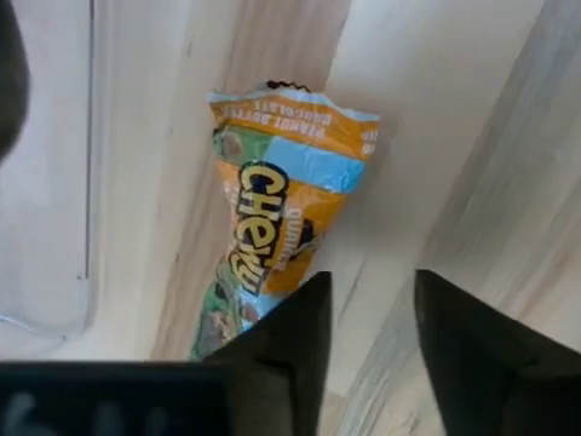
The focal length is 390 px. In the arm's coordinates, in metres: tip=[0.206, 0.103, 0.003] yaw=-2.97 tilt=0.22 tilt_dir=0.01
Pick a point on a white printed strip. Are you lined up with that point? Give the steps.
White printed strip: pixel (298, 96)
Spot straight below the gripper: (383, 267)
Offset right in the picture ≈ -0.017 m
Offset up in the picture ≈ 0.052 m
Picture right, in the arm's axes = (cos(yaw), sin(yaw)) = (cos(-2.97), sin(-2.97)) = (-0.985, -0.171)
Picture up, in the arm's axes = (-sin(yaw), cos(yaw)) = (0.171, -0.985)
Move = offset right × picture right + offset up × picture up = -0.017 × (-0.985, -0.171) + 0.052 × (0.171, -0.985) = (0.026, -0.048) m
Target = tip + move = (0.206, 0.103) + (0.026, -0.048) = (0.232, 0.055) m
Distance to move = √(0.026² + (-0.048)²) = 0.055 m
Lined up (within 0.02 m)? 0.055 ≥ 0.02, so no
